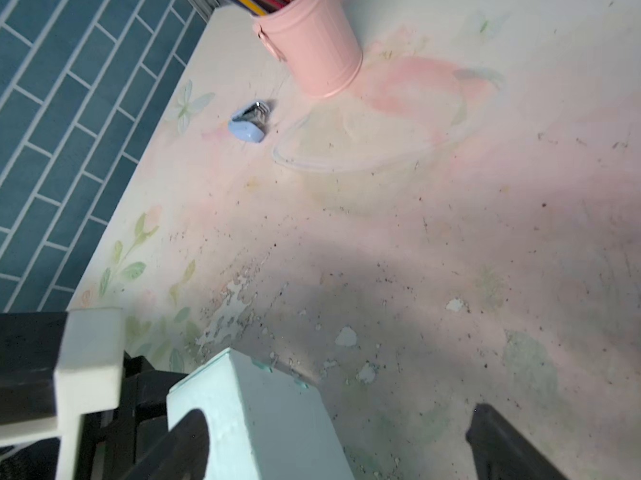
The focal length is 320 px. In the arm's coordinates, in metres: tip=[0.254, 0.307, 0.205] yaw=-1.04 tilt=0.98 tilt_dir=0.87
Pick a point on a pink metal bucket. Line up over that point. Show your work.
Pink metal bucket: pixel (305, 33)
Where the gripper would land: (443, 407)
Error right in the picture ≈ -0.078 m
Error up in the picture ≈ 0.339 m
Picture right, in the arm's axes = (cos(yaw), sin(yaw)) = (cos(-1.04), sin(-1.04)) = (0.506, -0.862)
Picture up, in the arm's axes = (-sin(yaw), cos(yaw)) = (0.862, 0.506)
Move = error right · picture right + error up · picture up = -0.078 · (0.506, -0.862) + 0.339 · (0.862, 0.506) = (0.253, 0.239) m
Goal = tip + move = (0.254, 0.307) + (0.253, 0.239) = (0.507, 0.546) m
Length of the move = √(0.253² + 0.239²) = 0.348 m
Lined up before moving (within 0.02 m)? 0.348 ≥ 0.02, so no
